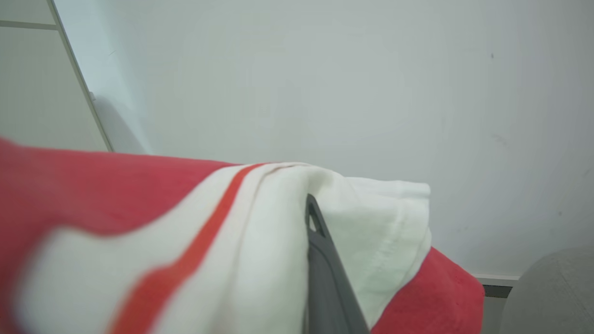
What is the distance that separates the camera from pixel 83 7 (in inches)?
30.40

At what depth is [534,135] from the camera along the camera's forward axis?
443 millimetres

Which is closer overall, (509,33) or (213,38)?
(509,33)

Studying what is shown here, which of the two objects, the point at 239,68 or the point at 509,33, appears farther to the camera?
the point at 239,68

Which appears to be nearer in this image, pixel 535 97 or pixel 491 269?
pixel 535 97

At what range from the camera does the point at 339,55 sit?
538 mm

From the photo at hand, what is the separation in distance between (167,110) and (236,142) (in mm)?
278

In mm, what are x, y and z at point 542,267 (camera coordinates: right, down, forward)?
(373, 152, 323)

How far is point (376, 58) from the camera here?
1.675ft

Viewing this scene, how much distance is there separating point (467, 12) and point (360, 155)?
0.34 m

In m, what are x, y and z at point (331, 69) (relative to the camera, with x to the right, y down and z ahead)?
(0.077, -0.221, 0.554)

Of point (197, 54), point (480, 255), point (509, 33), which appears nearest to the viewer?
point (509, 33)

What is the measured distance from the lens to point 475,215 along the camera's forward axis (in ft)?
1.75

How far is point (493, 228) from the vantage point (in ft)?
1.73

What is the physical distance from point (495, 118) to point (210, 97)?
70.1cm

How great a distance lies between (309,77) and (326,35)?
9.3 cm

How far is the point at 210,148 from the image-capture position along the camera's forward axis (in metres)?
0.78

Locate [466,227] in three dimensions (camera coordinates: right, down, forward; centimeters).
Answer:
(41.3, 14.6, 55.2)

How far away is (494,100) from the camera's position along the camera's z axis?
452 mm

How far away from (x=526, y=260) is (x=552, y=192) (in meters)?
0.18

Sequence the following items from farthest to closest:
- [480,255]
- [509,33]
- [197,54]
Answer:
[197,54]
[480,255]
[509,33]

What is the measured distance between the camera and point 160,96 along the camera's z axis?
78.5 cm

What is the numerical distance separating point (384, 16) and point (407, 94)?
0.523 ft
